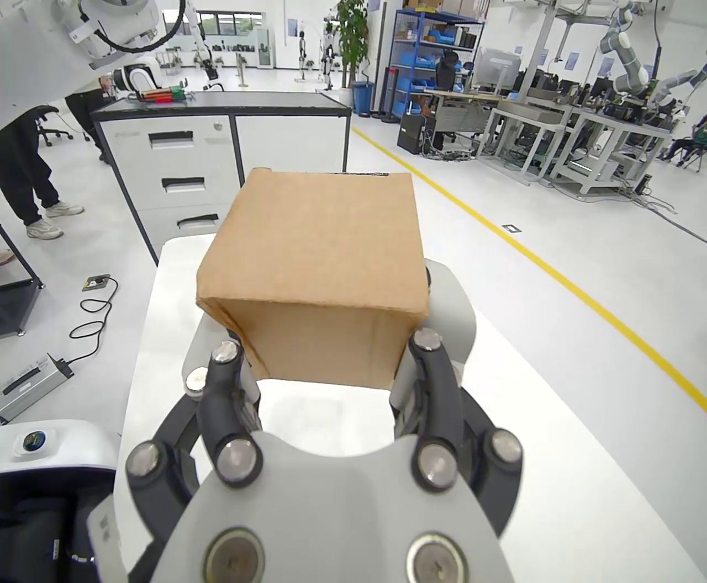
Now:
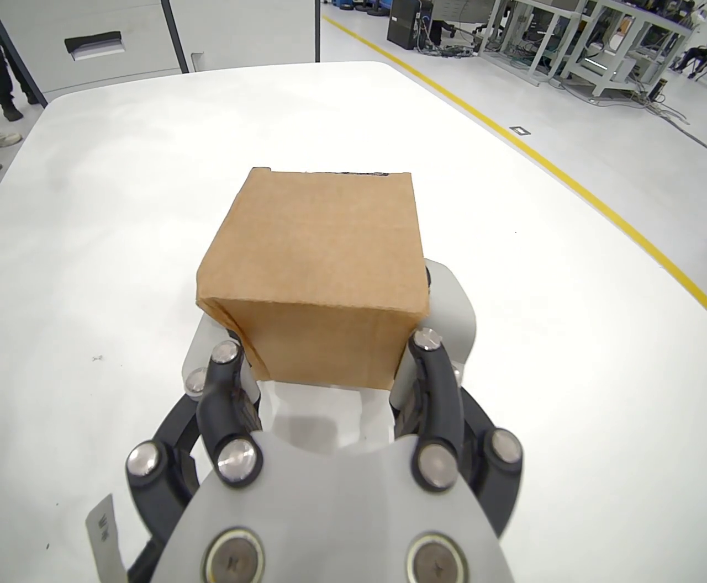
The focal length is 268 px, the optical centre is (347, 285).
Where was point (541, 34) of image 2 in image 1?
[531, 141]
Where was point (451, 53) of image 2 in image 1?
[451, 157]
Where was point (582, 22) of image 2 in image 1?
[566, 132]
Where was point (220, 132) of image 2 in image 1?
hidden
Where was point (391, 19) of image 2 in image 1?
[401, 129]
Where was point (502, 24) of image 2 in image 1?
[497, 130]
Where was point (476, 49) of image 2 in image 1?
[473, 154]
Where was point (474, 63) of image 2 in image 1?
[471, 166]
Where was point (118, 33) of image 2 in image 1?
[202, 178]
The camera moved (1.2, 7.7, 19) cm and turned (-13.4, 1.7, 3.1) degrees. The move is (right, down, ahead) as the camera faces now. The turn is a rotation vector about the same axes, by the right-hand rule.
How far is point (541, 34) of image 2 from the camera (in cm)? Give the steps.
Same point in image 1: (531, 141)
Lens distortion: too large to triangulate
Depth by eye ≈ 284.9 cm
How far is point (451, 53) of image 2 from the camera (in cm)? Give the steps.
Same point in image 1: (451, 157)
Lens distortion: too large to triangulate
Depth by eye ≈ 290.6 cm
